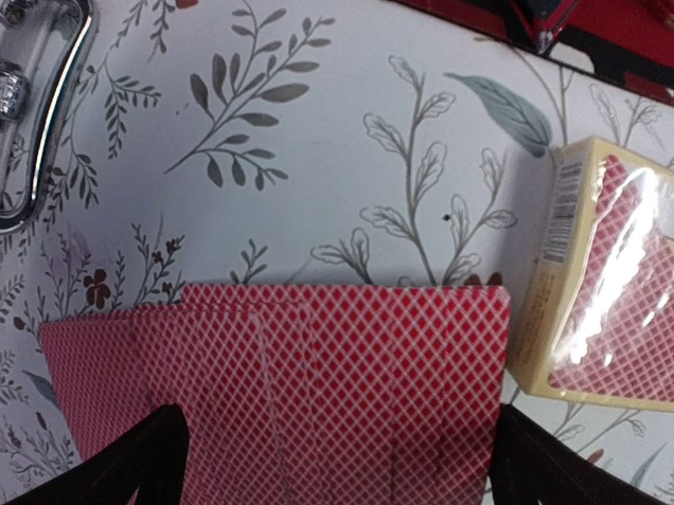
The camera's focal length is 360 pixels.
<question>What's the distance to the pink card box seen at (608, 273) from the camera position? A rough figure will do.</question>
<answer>approx. 7 centimetres</answer>
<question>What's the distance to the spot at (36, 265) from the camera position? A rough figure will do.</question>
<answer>approx. 11 centimetres</answer>
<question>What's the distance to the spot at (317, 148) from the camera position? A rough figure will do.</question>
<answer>approx. 10 centimetres</answer>
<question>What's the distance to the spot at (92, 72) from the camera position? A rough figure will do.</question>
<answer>approx. 10 centimetres</answer>
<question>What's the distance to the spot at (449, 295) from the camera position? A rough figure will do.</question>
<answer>approx. 9 centimetres</answer>
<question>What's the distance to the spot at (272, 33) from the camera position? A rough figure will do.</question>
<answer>approx. 9 centimetres</answer>
